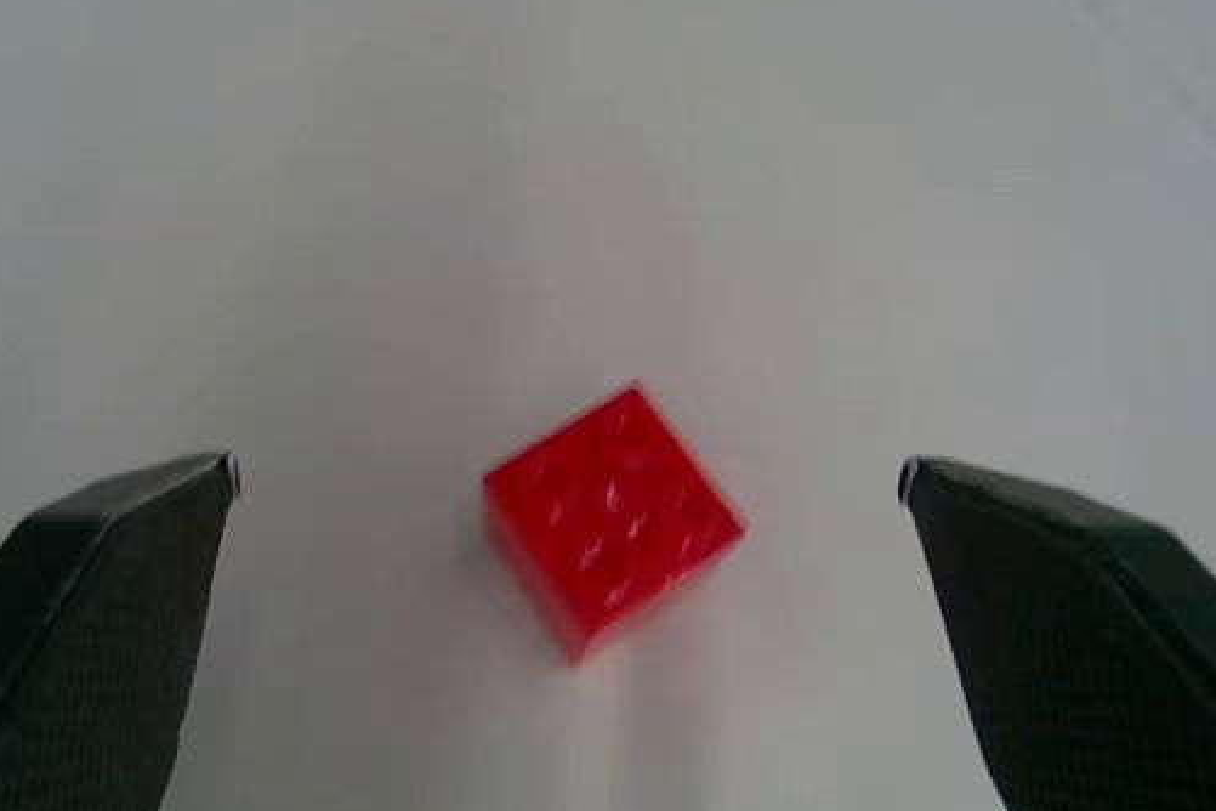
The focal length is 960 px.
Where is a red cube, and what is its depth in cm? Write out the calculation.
Position in the image: (605, 515)
Edges: (546, 440), (659, 595)
Apparent size = √((659 - 546)² + (595 - 440)²) = 192 px
Real size ≈ 3.0 cm
Distance = focal length · real size / apparent size = 960 · 3.0 / 192 = 15.0 cm
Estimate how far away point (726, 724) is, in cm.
16.5
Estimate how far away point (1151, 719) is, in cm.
6.4
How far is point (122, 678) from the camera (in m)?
0.073
